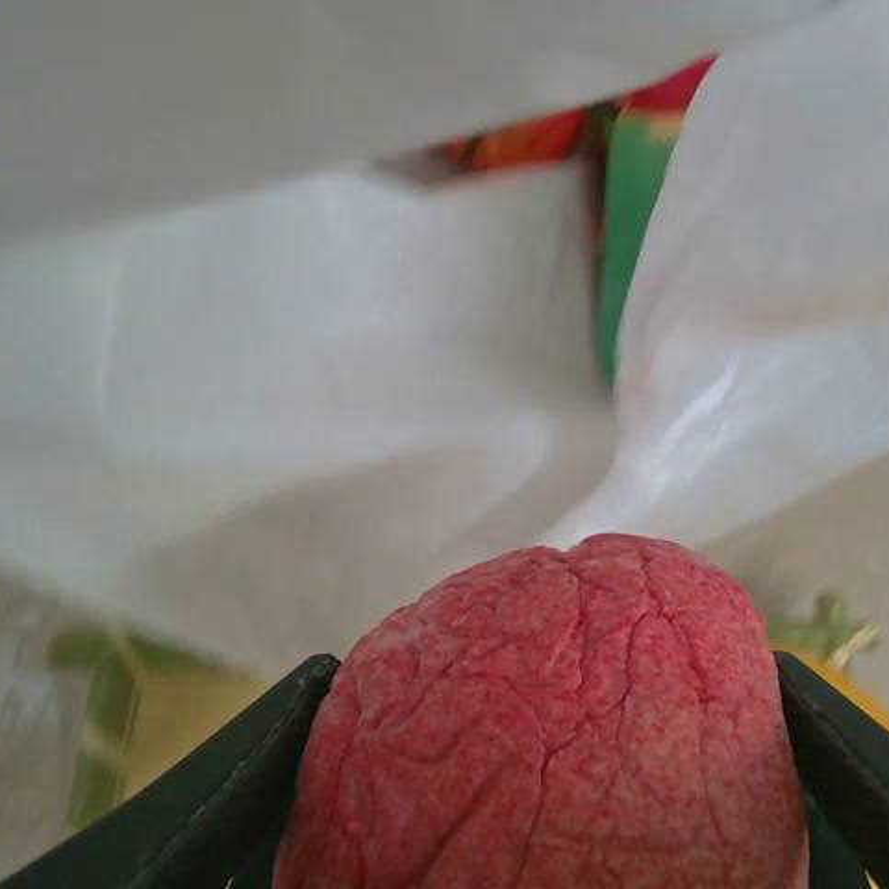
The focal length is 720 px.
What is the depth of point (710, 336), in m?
0.281
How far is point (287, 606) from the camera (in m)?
0.201
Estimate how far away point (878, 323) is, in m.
0.322
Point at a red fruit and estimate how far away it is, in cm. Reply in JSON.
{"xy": [556, 723], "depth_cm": 7.2}
